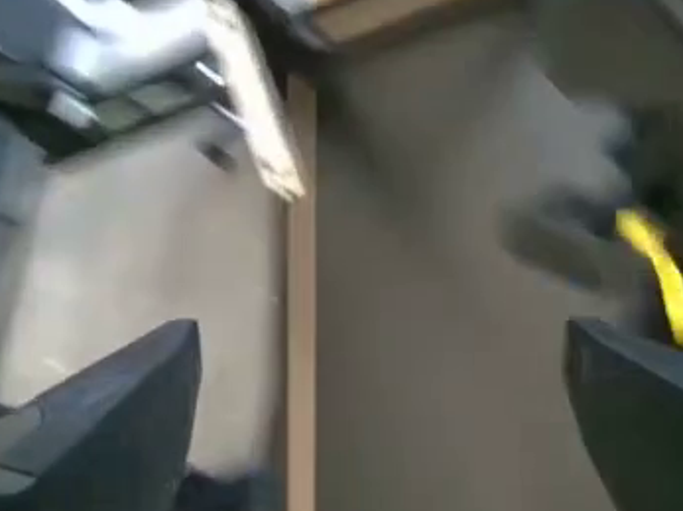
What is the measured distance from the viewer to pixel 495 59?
0.494 m

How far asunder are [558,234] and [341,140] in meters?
0.293

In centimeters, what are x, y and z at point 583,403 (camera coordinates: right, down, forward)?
(3.8, 2.3, 10.0)

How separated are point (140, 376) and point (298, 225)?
432mm

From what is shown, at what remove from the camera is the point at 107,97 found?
0.609m

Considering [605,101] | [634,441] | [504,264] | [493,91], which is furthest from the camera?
[493,91]

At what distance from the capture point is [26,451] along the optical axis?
6.2cm

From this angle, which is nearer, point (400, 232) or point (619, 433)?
point (619, 433)

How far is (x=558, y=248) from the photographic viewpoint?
26.4 centimetres

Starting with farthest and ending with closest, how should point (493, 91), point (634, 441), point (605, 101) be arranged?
point (493, 91) > point (605, 101) > point (634, 441)

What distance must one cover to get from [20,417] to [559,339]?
34.6 centimetres

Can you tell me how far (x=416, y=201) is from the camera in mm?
468

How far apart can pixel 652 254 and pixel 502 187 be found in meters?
0.201

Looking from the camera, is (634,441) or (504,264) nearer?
(634,441)

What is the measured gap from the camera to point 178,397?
93 mm

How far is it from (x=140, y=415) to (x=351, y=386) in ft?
1.150

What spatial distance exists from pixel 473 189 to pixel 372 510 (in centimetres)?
22.1

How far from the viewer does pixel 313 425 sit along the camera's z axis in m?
0.423

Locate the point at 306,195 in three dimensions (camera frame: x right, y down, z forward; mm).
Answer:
(-29, -49, 520)

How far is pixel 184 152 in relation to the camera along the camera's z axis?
2.064ft

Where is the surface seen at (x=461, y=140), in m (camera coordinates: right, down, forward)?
(0.089, -0.086, 0.474)

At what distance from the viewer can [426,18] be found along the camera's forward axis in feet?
1.757

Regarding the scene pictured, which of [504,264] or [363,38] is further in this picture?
[363,38]
